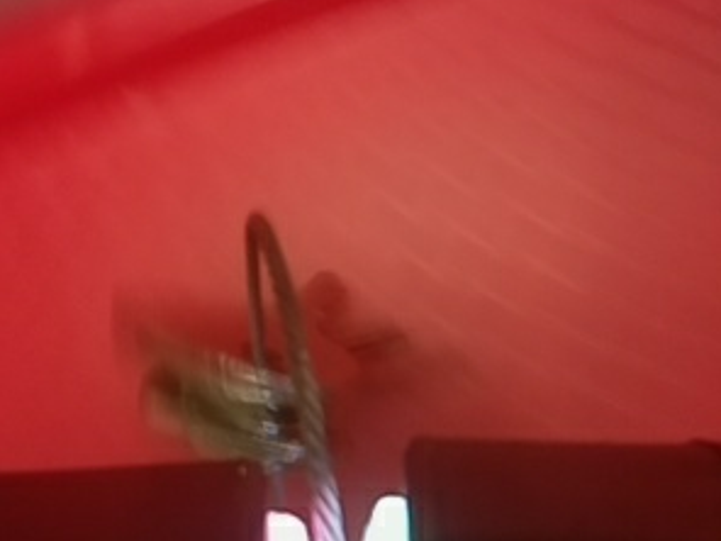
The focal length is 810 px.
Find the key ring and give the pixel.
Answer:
[300,366]

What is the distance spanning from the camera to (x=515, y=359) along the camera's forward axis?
0.164 meters

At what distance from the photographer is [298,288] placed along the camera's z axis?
0.530 feet

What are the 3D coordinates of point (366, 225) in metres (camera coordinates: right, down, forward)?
(0.001, -0.009, 0.161)

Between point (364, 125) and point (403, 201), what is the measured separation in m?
0.017

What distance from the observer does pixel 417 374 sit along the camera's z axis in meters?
0.163

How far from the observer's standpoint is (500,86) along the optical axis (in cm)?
16.1

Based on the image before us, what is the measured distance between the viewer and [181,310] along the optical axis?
16.2 cm

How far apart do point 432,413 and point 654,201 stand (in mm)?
62

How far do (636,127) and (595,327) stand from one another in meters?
0.041

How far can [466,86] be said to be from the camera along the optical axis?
161 mm

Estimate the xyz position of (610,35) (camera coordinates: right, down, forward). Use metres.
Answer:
(0.051, -0.047, 0.162)

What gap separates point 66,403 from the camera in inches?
6.46

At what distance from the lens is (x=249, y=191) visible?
161 millimetres

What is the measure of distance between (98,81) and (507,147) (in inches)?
3.29
